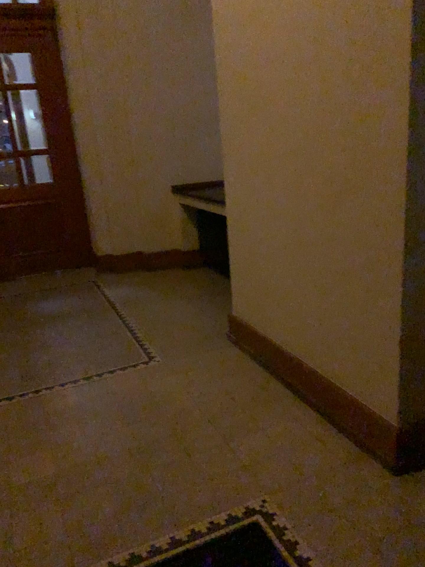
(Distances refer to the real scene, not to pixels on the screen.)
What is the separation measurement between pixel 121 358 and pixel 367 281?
6.28ft

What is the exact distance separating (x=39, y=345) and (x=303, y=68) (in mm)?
2743

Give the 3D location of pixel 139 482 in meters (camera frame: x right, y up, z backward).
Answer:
(-0.32, -0.92, -2.11)

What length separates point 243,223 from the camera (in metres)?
3.08

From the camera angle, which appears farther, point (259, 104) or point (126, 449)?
point (259, 104)

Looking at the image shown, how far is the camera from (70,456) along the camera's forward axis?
233cm

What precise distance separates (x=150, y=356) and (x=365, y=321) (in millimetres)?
1693

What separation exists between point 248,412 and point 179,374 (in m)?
0.63

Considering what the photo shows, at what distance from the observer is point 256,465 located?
216 centimetres

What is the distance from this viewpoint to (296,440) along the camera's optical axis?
2.31m

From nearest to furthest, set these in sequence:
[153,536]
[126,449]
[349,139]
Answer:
1. [153,536]
2. [349,139]
3. [126,449]

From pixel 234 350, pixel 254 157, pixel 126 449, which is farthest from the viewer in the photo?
pixel 234 350

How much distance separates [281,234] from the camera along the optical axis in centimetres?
264

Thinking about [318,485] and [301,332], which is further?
[301,332]

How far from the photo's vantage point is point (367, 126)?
73.8 inches

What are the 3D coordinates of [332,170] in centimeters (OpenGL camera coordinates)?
(54, 48, -213)

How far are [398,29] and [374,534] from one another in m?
1.83

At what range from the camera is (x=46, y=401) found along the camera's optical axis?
2.86 m

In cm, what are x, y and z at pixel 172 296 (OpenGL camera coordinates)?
(-37, -19, -450)

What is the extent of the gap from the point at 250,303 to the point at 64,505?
1.71 meters

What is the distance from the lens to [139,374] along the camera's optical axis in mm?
3090

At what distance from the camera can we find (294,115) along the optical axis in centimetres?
232

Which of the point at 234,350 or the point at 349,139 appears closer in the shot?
the point at 349,139
